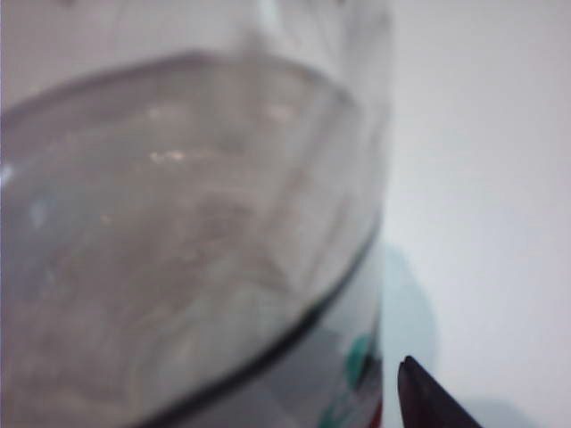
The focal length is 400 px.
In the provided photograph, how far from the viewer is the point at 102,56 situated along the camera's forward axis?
335 millimetres

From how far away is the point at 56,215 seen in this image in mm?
238

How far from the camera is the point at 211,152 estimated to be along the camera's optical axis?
0.821ft

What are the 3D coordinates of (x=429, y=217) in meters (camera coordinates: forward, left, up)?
(0.190, -0.065, -0.002)

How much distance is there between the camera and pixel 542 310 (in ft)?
0.514

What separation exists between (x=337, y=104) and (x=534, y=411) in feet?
0.620

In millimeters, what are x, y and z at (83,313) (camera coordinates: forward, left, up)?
(196, 100, -48)

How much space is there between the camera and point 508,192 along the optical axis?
0.191m

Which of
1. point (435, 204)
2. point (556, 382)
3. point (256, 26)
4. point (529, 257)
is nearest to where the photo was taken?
point (556, 382)

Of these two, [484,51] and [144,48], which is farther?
[144,48]

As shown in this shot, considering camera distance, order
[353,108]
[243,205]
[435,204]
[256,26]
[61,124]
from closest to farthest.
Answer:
[435,204] → [243,205] → [353,108] → [61,124] → [256,26]

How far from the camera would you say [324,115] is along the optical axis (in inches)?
9.99

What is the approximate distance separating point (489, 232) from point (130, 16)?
34.8 centimetres

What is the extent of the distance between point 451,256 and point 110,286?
162 mm

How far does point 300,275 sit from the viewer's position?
18.9 centimetres

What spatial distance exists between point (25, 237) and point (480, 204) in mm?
242

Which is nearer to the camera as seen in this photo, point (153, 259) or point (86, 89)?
point (153, 259)

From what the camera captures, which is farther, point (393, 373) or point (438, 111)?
point (438, 111)

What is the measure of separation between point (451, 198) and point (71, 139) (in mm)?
243

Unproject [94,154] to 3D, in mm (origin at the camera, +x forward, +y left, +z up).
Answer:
(264, 127, 38)

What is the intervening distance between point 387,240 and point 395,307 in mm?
33

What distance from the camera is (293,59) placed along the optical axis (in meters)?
0.290

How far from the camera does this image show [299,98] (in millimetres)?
267
